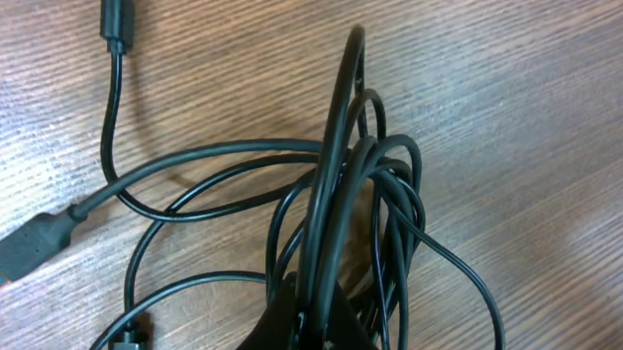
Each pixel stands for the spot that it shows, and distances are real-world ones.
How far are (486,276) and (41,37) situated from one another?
0.767 ft

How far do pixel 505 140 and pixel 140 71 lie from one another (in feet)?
0.590

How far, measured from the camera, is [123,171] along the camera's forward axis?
0.126m

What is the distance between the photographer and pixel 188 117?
130mm

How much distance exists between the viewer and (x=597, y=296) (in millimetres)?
209

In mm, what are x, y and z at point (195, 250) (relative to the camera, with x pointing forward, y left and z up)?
(136, 49, -32)

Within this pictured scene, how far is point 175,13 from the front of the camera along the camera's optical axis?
12.4 cm

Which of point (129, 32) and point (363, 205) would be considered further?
point (363, 205)

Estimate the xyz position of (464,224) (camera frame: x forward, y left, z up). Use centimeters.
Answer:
(17.2, -8.2, -2.7)

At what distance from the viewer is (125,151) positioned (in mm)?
125

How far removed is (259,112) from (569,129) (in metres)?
0.179

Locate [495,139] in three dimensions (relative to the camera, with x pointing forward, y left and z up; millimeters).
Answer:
(171, -99, 19)

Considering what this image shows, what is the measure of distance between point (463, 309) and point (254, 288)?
0.120 m

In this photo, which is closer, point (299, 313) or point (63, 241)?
point (299, 313)

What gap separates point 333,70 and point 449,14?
6.7cm

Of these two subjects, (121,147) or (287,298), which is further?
(121,147)

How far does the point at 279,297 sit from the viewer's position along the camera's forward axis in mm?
76

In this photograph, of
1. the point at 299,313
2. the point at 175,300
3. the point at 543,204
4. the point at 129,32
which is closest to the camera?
the point at 299,313

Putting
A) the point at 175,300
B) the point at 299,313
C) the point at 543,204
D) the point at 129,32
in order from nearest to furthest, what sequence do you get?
1. the point at 299,313
2. the point at 129,32
3. the point at 175,300
4. the point at 543,204

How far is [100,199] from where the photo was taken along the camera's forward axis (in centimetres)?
11.6

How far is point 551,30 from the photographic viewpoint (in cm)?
17.2

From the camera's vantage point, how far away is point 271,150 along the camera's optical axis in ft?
0.434

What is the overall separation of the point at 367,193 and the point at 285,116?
2.14 inches
